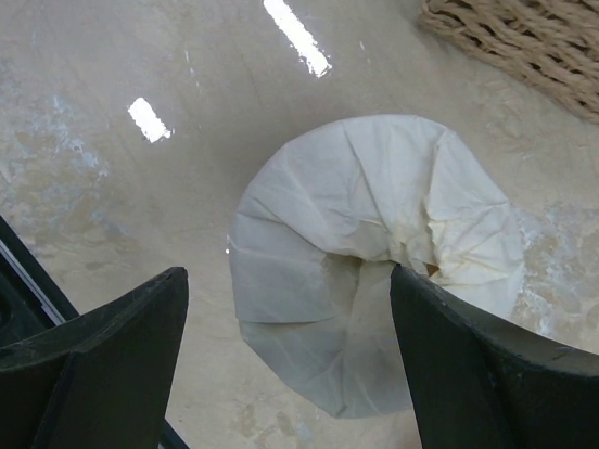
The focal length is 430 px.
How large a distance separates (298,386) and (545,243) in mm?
191

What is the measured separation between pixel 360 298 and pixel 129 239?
0.573ft

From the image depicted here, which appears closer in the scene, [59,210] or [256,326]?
[256,326]

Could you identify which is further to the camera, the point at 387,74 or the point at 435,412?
the point at 387,74

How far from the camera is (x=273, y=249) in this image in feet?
0.521

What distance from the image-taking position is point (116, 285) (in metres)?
0.279

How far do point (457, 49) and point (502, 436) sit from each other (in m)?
0.235

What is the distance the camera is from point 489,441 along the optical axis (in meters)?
0.078

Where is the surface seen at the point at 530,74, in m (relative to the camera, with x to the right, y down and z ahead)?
(0.127, -0.083, 0.235)

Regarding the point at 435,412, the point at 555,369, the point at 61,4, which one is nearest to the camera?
the point at 555,369

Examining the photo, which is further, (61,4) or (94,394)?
(61,4)

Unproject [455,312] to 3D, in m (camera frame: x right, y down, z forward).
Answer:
(0.036, 0.021, 0.100)

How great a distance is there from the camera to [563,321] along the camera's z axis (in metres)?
0.274

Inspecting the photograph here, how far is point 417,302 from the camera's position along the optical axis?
0.121 m

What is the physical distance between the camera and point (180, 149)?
26.5 centimetres

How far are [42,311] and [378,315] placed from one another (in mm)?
239

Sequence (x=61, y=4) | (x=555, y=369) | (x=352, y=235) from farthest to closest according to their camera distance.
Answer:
1. (x=61, y=4)
2. (x=352, y=235)
3. (x=555, y=369)

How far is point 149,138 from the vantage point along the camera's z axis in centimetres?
26.5

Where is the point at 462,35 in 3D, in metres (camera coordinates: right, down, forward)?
(0.089, -0.103, 0.231)

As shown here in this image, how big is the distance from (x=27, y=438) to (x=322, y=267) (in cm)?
10.7

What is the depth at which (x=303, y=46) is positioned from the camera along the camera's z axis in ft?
0.834

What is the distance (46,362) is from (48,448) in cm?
1.3

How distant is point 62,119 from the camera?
0.265m
